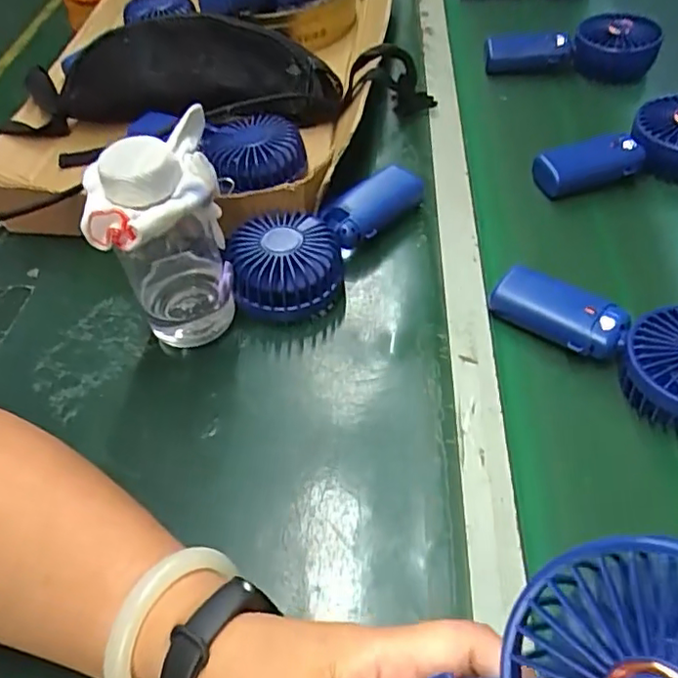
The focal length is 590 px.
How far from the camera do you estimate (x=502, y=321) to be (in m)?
0.454

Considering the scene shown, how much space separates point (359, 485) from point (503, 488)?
88 millimetres

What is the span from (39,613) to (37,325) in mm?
252

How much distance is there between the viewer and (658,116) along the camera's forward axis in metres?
0.555

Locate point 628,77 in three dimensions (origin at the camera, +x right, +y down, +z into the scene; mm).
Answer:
(315, -284, 644)

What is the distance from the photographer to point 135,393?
42.1 centimetres

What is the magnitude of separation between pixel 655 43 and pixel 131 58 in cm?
53.7

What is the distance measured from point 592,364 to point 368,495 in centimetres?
18.9

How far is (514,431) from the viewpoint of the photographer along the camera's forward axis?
0.518 meters

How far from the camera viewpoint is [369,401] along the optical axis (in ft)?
1.311

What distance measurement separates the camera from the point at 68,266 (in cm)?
49.8

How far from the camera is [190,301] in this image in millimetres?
435

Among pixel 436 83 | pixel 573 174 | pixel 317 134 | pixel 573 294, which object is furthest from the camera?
pixel 436 83

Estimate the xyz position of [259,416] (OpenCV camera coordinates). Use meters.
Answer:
(-0.054, 0.053, 0.401)

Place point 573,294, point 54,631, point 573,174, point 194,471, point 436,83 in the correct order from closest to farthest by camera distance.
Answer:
1. point 54,631
2. point 194,471
3. point 573,294
4. point 573,174
5. point 436,83

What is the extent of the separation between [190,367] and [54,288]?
0.476 feet

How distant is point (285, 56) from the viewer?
0.578m

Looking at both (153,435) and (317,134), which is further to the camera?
(317,134)

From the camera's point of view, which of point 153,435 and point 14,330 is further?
point 14,330

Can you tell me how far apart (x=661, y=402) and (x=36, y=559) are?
360 mm

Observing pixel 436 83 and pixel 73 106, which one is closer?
pixel 73 106

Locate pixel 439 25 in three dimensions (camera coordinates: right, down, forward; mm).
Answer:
(119, -374, 707)

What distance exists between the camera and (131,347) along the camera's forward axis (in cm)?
44.2
